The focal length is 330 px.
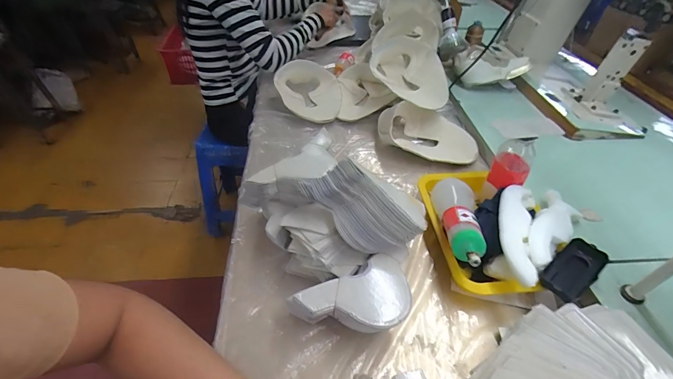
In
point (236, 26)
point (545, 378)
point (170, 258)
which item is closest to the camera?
point (545, 378)

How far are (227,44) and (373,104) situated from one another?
47.2cm

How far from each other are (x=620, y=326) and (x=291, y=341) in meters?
0.426

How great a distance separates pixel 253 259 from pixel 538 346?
0.412 meters

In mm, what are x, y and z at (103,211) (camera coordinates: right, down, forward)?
(-1082, 104, 1546)

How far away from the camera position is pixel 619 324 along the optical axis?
428mm

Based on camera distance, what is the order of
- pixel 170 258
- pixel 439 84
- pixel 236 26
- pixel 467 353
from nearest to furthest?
pixel 467 353 < pixel 439 84 < pixel 236 26 < pixel 170 258

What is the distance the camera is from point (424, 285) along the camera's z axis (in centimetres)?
50.8

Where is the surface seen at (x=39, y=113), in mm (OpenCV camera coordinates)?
(-1767, -452, 1974)

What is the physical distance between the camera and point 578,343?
0.385 m

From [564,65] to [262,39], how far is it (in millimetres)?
959

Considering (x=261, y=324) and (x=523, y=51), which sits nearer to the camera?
(x=261, y=324)

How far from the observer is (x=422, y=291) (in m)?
0.503

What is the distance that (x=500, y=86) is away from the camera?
0.910 metres

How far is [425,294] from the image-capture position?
50.1cm

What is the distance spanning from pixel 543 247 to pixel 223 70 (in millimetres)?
983

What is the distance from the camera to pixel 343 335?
451 mm

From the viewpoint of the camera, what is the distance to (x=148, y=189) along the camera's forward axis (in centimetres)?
170.7

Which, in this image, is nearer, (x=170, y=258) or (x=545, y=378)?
(x=545, y=378)

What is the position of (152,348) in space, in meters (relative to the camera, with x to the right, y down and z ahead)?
(-0.183, 0.158, 0.331)

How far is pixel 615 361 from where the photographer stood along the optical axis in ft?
1.193

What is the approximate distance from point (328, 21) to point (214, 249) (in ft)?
3.393
